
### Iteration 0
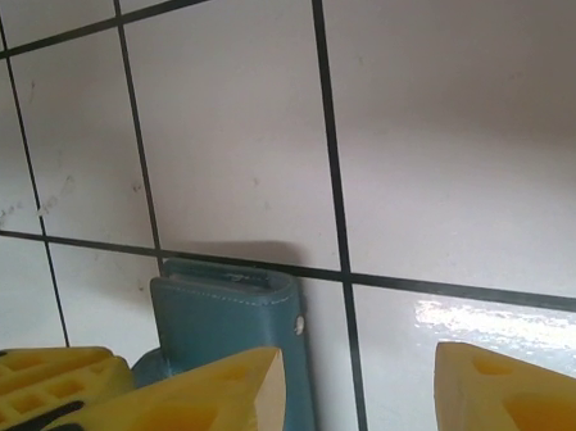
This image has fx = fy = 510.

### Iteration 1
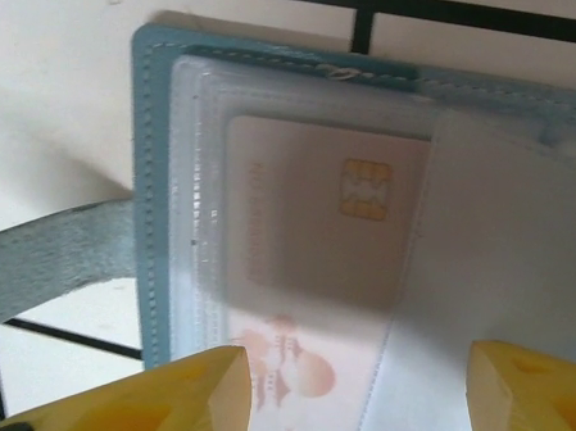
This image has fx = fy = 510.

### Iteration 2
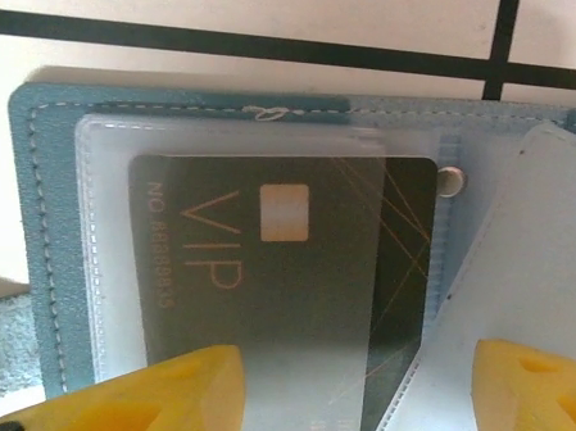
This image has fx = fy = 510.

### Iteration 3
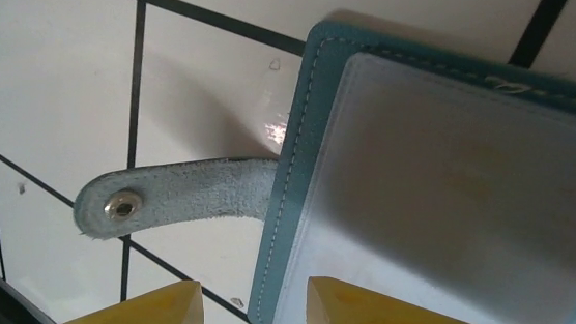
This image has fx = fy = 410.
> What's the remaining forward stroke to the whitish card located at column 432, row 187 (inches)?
0.4 in.
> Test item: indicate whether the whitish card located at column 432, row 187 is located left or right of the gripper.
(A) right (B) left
A
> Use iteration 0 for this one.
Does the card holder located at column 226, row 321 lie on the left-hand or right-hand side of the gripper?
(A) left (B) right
A
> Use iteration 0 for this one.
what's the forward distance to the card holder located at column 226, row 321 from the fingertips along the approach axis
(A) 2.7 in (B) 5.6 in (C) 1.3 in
A
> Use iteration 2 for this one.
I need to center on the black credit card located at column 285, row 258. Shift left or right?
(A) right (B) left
B
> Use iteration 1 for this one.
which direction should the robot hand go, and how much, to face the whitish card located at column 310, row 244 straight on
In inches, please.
Left 0.4 in and up 0.6 in.
